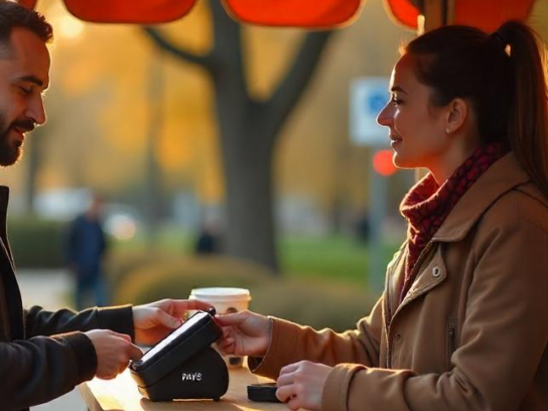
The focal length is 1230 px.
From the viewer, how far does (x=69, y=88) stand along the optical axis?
24.2m

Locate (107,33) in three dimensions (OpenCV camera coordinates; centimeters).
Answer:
(-313, -323, 2304)

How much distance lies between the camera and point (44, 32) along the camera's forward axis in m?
3.45

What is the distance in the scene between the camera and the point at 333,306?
1189cm

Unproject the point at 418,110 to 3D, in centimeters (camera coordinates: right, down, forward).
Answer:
(41, -27, 352)

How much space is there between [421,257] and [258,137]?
1348cm

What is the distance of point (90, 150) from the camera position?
5598 cm

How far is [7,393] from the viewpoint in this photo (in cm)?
288

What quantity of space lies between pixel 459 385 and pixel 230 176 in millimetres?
13919

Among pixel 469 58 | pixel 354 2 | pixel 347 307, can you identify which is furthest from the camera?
pixel 347 307

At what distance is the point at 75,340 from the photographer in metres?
3.15

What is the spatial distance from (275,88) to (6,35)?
13.8m

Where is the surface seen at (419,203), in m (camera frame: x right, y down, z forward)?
(0.41, 0.00, 3.52)

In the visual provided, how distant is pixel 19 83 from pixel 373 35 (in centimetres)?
3287

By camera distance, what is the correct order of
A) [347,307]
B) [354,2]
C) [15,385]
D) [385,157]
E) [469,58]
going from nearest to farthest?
[15,385] → [469,58] → [354,2] → [347,307] → [385,157]

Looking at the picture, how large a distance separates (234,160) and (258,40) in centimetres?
668

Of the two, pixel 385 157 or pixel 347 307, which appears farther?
pixel 385 157

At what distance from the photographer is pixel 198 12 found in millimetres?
19022

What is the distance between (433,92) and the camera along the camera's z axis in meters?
3.51

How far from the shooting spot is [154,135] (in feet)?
94.9

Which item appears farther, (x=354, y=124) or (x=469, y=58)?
(x=354, y=124)

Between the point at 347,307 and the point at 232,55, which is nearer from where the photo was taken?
the point at 347,307

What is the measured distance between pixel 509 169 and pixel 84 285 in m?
16.2
